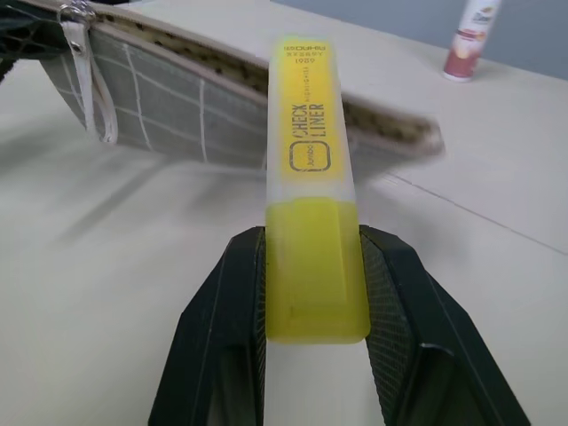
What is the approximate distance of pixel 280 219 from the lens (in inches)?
3.69

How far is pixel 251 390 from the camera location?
0.063 meters

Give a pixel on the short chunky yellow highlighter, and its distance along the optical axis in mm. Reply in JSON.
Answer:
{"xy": [306, 177], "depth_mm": 102}

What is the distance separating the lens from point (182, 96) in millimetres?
182

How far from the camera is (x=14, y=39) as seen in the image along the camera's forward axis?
0.571ft

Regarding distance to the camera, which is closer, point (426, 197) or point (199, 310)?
point (199, 310)

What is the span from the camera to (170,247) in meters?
0.233

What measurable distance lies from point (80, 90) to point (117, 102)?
0.022 meters

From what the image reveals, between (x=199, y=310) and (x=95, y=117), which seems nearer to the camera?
(x=199, y=310)

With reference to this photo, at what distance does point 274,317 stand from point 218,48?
0.462 ft

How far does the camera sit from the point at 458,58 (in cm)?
47.6

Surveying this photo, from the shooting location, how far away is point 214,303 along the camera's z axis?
0.211 feet

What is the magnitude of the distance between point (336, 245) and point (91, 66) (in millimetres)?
168

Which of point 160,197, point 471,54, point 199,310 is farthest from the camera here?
point 471,54

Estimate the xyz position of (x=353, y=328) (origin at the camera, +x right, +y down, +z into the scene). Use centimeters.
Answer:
(1.7, 2.6, 7.9)

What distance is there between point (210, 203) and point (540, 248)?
0.797 feet

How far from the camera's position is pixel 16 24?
6.60 inches

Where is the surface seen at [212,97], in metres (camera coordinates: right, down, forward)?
(-0.034, -0.058, 0.176)
